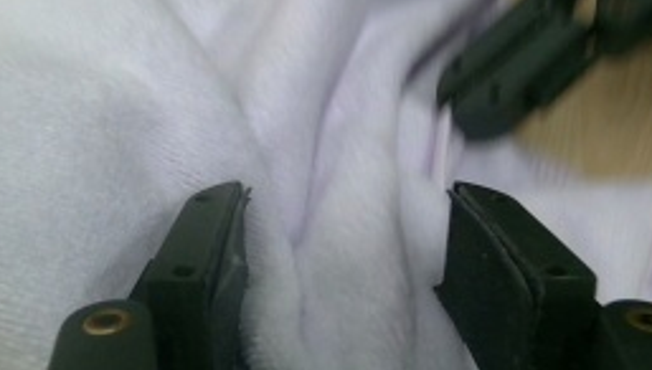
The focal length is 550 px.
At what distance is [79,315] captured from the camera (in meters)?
0.07

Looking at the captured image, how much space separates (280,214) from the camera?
0.379 ft

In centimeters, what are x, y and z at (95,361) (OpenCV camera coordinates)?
(-2.6, 2.0, 6.1)

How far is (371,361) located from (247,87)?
7.7 cm

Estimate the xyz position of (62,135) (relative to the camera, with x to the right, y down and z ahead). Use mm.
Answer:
(-57, -11, 116)

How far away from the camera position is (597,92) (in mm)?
227

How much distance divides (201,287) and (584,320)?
2.00 inches

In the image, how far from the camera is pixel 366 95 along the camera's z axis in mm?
144

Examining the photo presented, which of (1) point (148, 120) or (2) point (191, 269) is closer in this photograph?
(2) point (191, 269)

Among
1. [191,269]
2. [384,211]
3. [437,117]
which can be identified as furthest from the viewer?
[437,117]

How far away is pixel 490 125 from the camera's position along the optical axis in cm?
15.6

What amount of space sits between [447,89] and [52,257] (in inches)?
4.30

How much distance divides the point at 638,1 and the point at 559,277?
0.10 meters

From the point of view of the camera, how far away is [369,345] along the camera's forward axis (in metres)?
0.10

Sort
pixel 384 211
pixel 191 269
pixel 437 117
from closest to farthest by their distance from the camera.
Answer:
pixel 191 269
pixel 384 211
pixel 437 117

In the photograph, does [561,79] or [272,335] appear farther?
[561,79]

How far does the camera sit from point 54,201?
4.07 inches

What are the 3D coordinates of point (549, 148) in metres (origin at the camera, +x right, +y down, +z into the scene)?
(0.081, -0.013, 0.205)

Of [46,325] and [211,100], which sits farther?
[211,100]

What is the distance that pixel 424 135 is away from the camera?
0.494ft

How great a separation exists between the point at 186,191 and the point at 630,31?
0.380 ft

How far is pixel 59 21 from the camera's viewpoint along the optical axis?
155 mm
